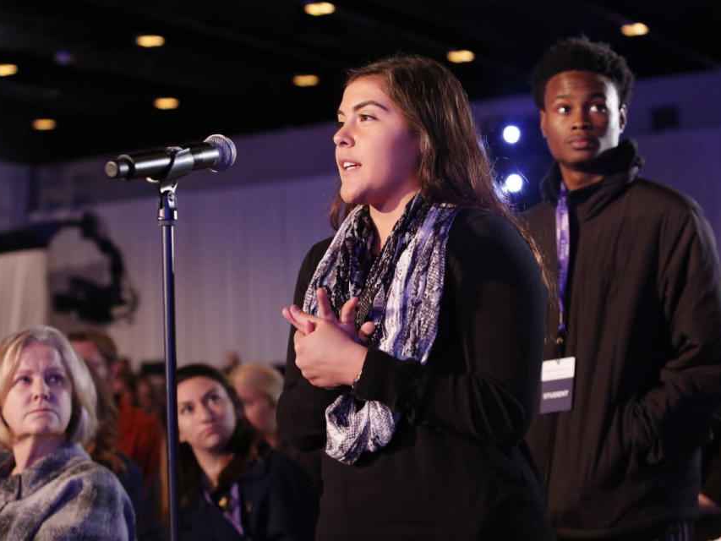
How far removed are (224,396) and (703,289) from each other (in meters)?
1.84

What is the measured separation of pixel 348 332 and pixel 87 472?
1.21 metres

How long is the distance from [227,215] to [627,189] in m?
8.22

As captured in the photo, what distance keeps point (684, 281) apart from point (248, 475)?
165 cm

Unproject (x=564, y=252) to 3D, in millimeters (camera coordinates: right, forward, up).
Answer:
(474, 2559, 42)

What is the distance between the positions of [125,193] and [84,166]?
0.54 metres

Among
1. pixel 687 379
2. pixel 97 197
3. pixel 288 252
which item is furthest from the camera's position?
pixel 97 197

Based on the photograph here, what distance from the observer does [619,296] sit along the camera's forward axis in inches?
96.9

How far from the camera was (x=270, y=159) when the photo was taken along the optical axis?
10972 mm

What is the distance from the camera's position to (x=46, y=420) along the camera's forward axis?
2.72 meters

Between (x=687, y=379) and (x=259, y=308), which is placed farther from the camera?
(x=259, y=308)

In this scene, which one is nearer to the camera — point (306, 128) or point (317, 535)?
point (317, 535)

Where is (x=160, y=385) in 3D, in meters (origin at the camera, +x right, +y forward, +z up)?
(-1.86, 10.18, -1.06)

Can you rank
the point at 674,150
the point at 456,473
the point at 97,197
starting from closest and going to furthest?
the point at 456,473
the point at 674,150
the point at 97,197

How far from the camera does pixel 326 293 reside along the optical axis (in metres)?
1.72

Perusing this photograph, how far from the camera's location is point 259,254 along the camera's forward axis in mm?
10284

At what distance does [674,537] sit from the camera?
2.41 m

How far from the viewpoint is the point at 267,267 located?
1021 cm

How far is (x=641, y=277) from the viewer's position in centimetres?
245

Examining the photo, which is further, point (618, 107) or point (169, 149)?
point (618, 107)

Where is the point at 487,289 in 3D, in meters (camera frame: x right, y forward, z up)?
(0.19, 1.68, -0.03)

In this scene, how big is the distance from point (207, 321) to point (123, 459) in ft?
23.0

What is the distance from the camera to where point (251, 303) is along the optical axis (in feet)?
33.8
